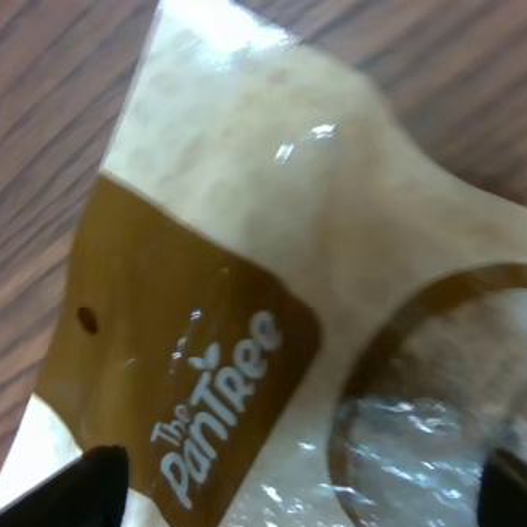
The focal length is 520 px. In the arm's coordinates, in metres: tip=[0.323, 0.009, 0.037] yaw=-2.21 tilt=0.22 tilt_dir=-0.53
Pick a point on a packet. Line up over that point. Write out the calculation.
Packet: pixel (341, 327)
Where the gripper would land: (304, 384)
Gap right in the image ≈ 0.009 m
Gap up in the image ≈ 0.015 m
Image right, in the arm's axes = (cos(yaw), sin(yaw)) = (cos(-2.21), sin(-2.21)) = (-0.597, -0.803)
Image up, in the arm's axes = (-sin(yaw), cos(yaw)) = (0.803, -0.597)
Move = gap right · image right + gap up · image up = 0.009 · (-0.597, -0.803) + 0.015 · (0.803, -0.597) = (0.007, -0.016) m
New position = tip + move = (0.323, 0.009) + (0.007, -0.016) = (0.330, -0.007) m
Length of the move = √(0.007² + (-0.016)²) = 0.017 m
Lined up before moving (within 0.02 m)? 0.017 < 0.02, so yes
